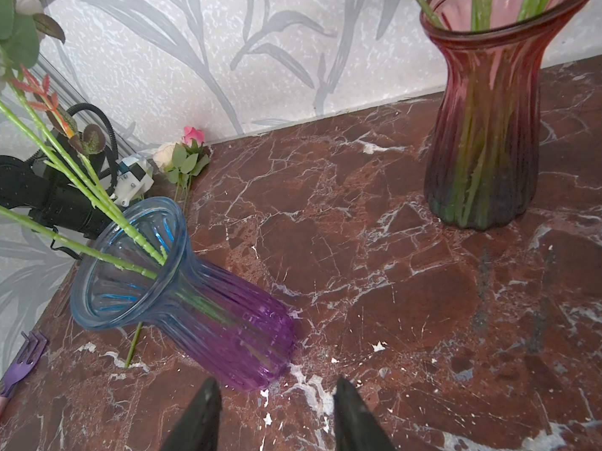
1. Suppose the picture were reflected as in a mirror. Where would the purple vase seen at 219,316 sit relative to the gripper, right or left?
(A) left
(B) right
(B)
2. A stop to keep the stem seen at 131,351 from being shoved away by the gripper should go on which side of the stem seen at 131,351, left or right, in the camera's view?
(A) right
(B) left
(B)
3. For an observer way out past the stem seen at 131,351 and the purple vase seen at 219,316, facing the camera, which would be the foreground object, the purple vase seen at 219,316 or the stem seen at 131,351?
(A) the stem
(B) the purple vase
(A)
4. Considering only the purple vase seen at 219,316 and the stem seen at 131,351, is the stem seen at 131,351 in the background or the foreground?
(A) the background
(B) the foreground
(A)
